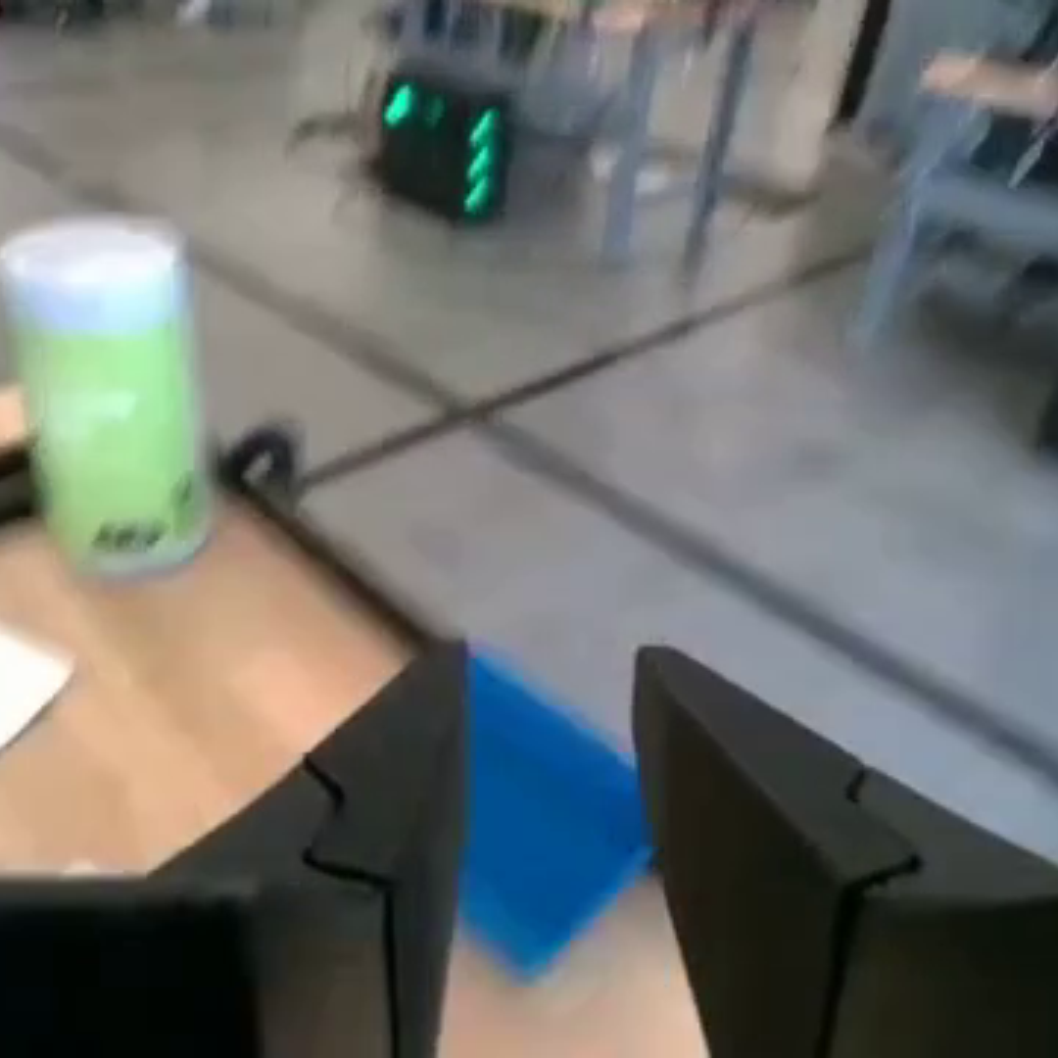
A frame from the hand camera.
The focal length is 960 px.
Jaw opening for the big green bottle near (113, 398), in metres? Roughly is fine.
Just about 0.10m.
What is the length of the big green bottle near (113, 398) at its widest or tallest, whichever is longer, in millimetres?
My estimate is 227mm.
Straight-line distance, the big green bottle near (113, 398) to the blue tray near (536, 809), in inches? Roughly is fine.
Estimated: 13in.
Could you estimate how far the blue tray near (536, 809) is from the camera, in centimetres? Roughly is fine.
Looks like 52cm.
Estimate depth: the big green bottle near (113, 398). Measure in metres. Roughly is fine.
Around 0.56m.
